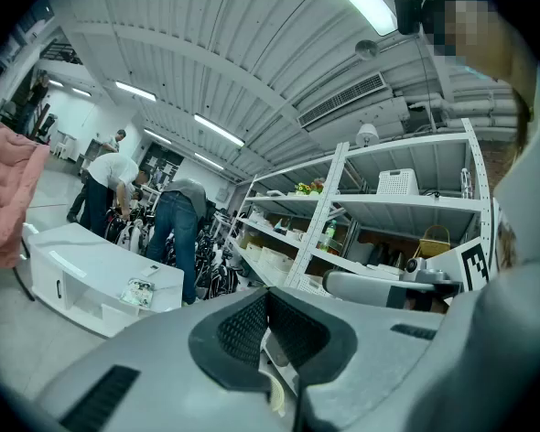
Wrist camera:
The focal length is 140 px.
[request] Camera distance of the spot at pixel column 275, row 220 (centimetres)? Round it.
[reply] 265 centimetres
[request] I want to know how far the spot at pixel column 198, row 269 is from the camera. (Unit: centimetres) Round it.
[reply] 130 centimetres
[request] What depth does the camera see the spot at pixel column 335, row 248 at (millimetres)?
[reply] 1263 millimetres
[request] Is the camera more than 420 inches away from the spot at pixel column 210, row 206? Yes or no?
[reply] No
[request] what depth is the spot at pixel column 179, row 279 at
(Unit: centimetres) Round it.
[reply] 81 centimetres
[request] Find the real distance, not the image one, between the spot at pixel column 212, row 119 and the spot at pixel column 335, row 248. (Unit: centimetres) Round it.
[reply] 373 centimetres
